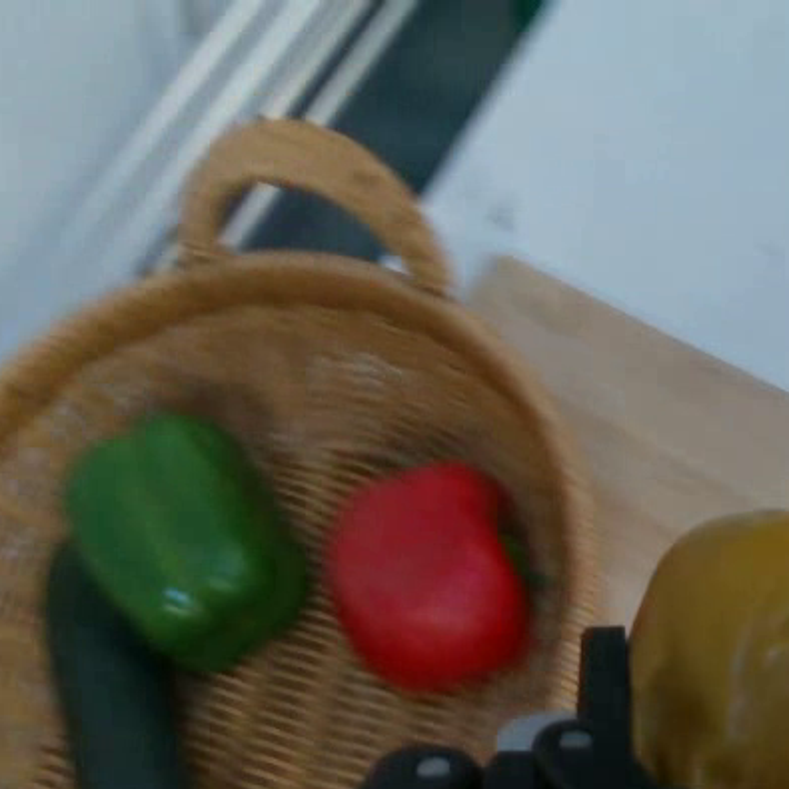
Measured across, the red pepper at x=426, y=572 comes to 6.1cm.
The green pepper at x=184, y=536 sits 43.4cm from the camera.
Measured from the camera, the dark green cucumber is 42.8cm away.
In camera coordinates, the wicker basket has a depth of 41.3cm.
